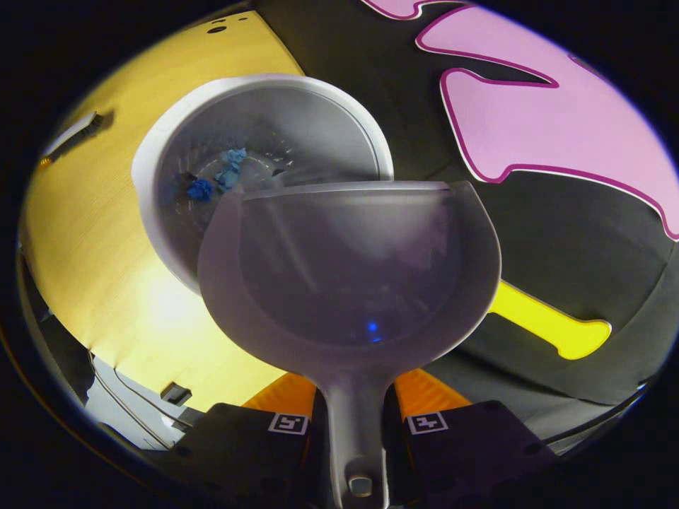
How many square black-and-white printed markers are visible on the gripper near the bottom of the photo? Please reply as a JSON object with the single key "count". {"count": 2}
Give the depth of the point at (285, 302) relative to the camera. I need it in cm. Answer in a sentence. Its depth is about 15.7 cm.
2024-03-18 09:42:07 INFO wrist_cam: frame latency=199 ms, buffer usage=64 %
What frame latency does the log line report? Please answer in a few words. 199 ms
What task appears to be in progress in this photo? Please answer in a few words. Emptying a dustpan into a bin
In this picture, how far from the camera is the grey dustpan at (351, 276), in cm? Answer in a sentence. The grey dustpan at (351, 276) sits about 16.6 cm away.
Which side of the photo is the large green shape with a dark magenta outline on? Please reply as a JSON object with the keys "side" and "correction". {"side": "right", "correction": "The large shape with the dark magenta outline is pink, not green."}
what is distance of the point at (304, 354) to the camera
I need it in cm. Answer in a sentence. The point at (304, 354) sits about 12.4 cm away.
